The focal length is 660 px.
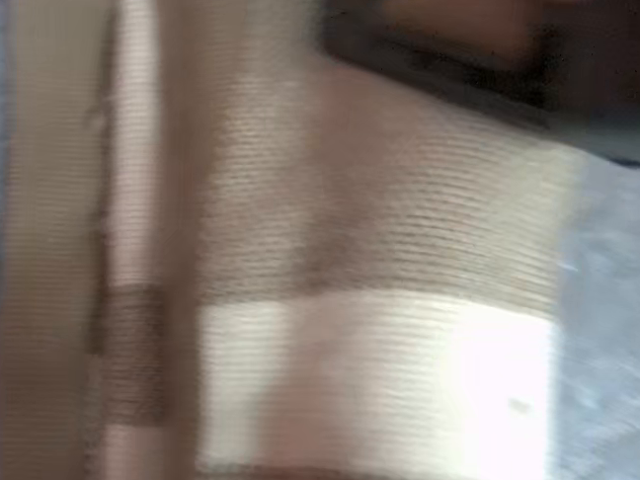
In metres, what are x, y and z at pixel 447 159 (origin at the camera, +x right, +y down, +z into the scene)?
(0.025, -0.015, 0.137)

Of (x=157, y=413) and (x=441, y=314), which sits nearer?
(x=441, y=314)

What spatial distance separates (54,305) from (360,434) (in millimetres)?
85

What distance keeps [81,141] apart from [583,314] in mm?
172

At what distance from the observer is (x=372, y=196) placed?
0.137 meters

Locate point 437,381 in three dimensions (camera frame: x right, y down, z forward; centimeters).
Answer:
(2.2, 2.6, 13.0)

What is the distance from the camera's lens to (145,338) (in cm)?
16.0

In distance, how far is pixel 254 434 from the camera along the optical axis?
13.5 cm

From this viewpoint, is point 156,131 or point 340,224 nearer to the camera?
point 340,224

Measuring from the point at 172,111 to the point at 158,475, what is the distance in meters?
0.084

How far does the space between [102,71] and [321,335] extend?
96 millimetres

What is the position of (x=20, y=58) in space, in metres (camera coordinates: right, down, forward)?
(-0.081, -0.046, 0.174)

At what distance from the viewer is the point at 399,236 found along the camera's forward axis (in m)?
0.134

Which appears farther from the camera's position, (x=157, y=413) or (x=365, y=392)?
(x=157, y=413)

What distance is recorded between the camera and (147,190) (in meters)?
0.169

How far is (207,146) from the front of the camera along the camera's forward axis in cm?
15.1

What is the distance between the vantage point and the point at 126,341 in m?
0.160

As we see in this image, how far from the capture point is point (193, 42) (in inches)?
6.33

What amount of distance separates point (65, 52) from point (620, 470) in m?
0.213

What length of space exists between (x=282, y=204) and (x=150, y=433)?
2.41 inches

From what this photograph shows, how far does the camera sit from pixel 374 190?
13.7 cm
